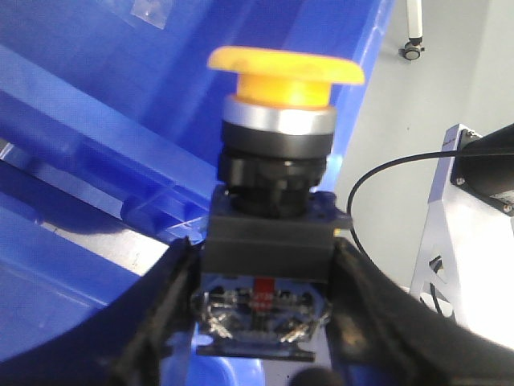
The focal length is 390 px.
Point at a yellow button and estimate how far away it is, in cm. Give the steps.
Position in the image: (277, 78)
Endpoints: (282, 107), (288, 51)
Size in the image = √((288 - 282)² + (107 - 51)²) = 56 px
Real size ≈ 1.3 cm
Distance from the camera = focal length × real size / size in the image = 390 × 1.3 / 56 = 9.1 cm
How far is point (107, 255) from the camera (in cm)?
27.9
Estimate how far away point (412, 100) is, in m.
1.59
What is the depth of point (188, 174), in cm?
16.4
